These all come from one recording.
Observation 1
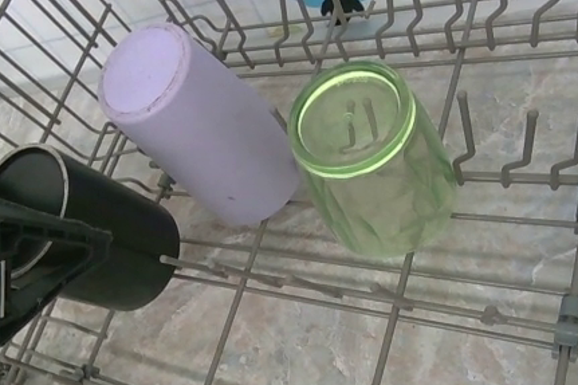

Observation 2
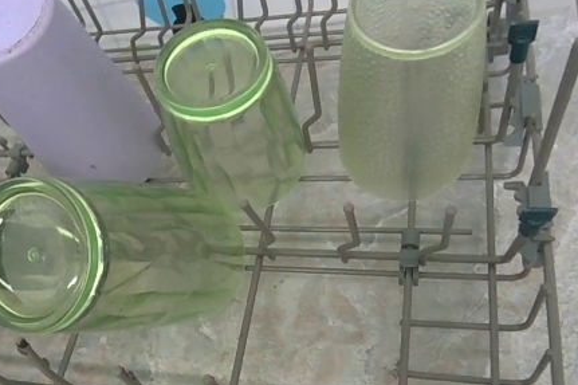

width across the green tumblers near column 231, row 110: 6.8 cm
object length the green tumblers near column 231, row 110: 11.4 cm
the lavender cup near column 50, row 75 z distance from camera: 27.5 cm
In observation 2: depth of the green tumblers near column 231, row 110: 26.5 cm
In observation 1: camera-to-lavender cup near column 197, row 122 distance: 27.8 cm
